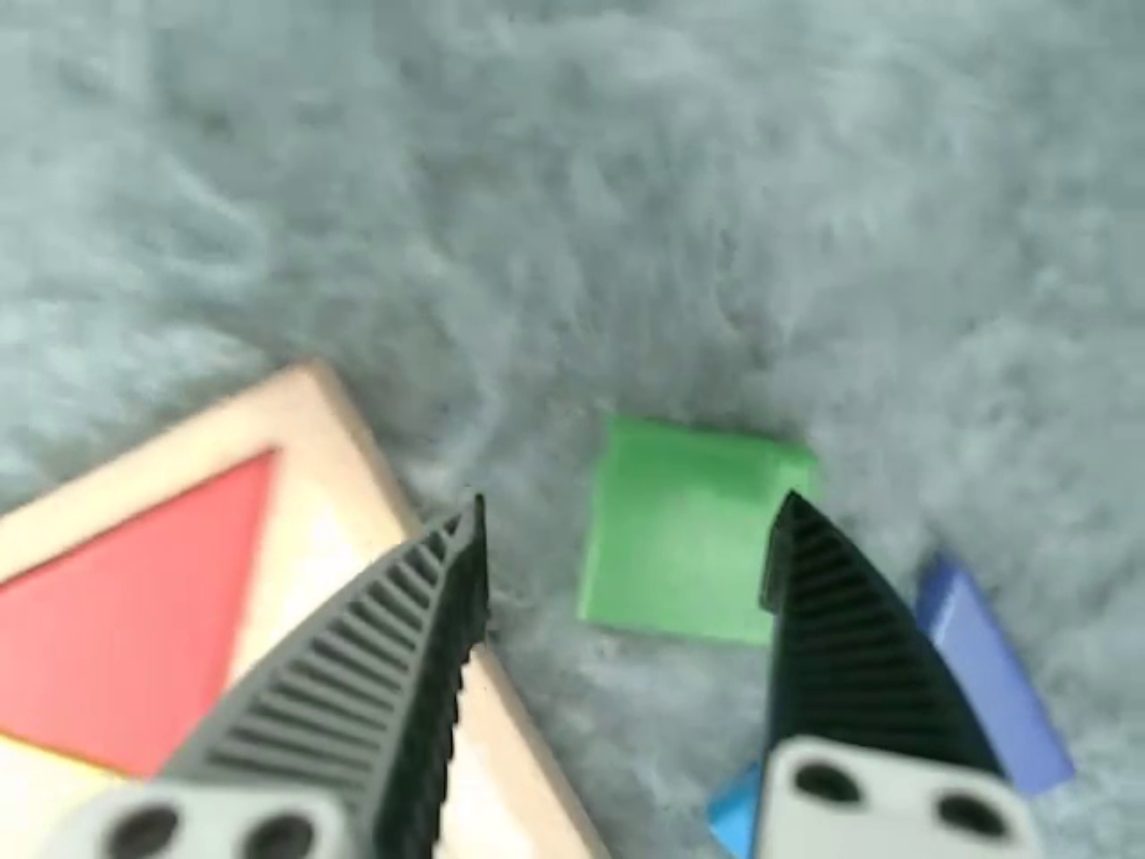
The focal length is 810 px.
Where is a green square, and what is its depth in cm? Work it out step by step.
Position in the image: (686, 500)
Endpoints: (682, 633), (713, 433)
Size in pixels = sqrt((713 - 682)^2 + (633 - 433)^2) = 202 px
Physical size ≈ 3.7 cm
Distance from the camera = focal length * physical size / size in pixels = 810 * 3.7 / 202 = 14.8 cm
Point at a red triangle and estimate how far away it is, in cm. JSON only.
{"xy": [117, 630], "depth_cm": 14.4}
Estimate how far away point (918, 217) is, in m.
0.13
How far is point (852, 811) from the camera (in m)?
0.07
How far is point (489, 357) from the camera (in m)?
0.14
